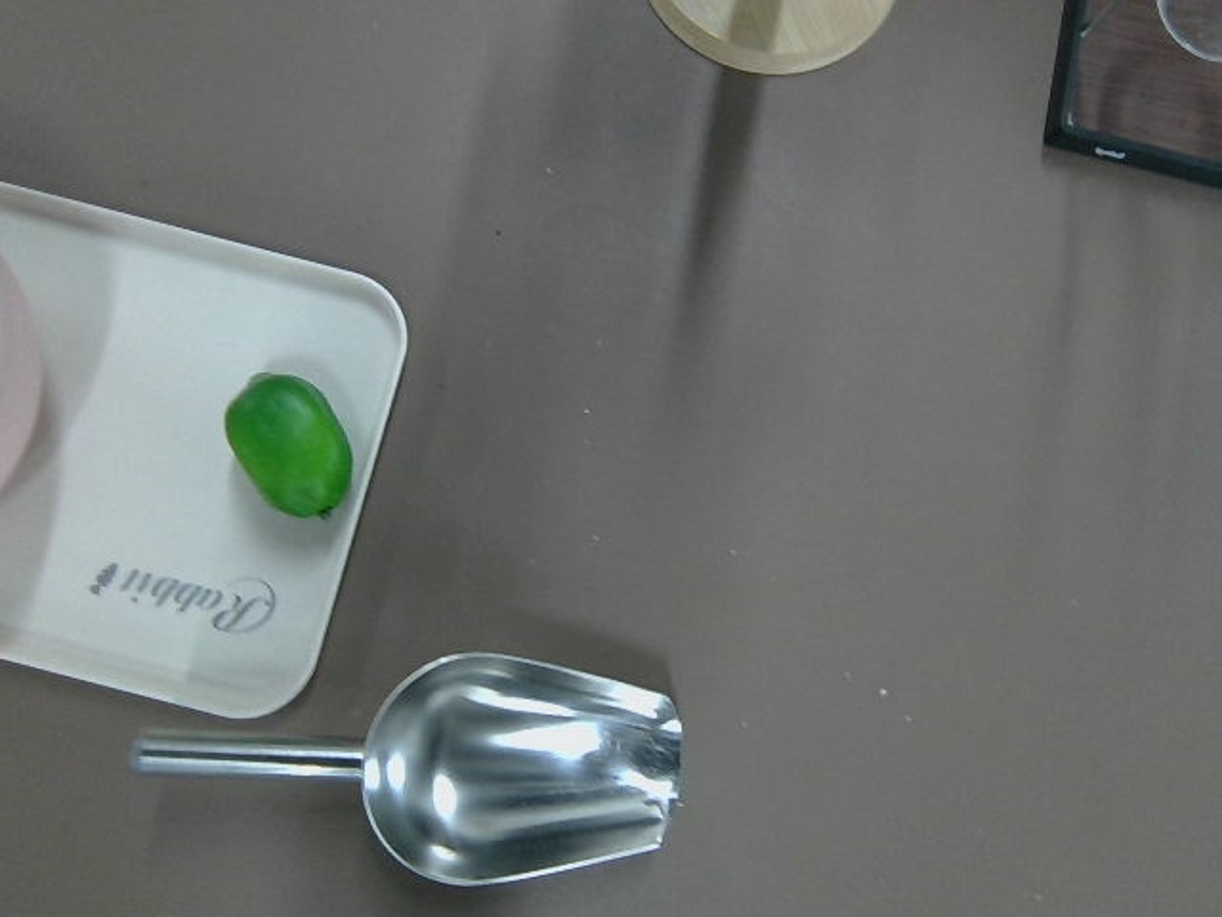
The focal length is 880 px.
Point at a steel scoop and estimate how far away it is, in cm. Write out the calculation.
Location: (506, 768)
Edge pixels: (136, 768), (678, 768)
Apparent size = 678 − 136 = 542 px
Actual size ≈ 24.0 cm
Depth = focal length × actual size / apparent size = 880 × 24.0 / 542 = 39.0 cm
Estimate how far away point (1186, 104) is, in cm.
48.6
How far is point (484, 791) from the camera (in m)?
0.397
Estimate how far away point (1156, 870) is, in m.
0.430
